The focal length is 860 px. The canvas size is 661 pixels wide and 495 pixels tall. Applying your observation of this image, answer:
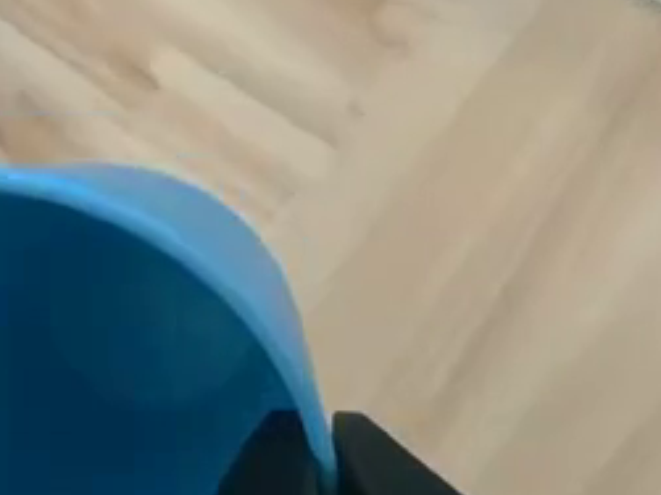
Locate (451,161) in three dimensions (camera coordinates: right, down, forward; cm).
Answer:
(4.6, -3.3, 34.2)

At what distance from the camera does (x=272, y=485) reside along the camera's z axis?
0.267ft

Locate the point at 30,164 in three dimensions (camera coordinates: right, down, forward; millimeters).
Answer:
(-195, -53, 543)

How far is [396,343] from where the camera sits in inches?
12.90

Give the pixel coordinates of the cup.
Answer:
[11,414]

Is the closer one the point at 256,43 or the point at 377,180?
the point at 377,180

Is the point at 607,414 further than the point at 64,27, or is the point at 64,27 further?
the point at 64,27

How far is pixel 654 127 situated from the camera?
0.333 metres

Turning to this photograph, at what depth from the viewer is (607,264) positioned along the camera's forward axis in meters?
0.322

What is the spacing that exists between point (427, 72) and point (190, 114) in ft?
0.719

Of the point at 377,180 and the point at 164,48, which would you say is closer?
the point at 377,180

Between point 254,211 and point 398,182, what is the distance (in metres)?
0.180

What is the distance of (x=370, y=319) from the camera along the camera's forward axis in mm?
332

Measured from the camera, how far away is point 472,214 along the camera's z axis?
0.336m

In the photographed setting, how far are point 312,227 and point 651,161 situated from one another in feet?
0.423

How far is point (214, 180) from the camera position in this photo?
0.518 metres

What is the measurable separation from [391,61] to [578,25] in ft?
0.597

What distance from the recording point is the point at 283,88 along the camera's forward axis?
526 millimetres
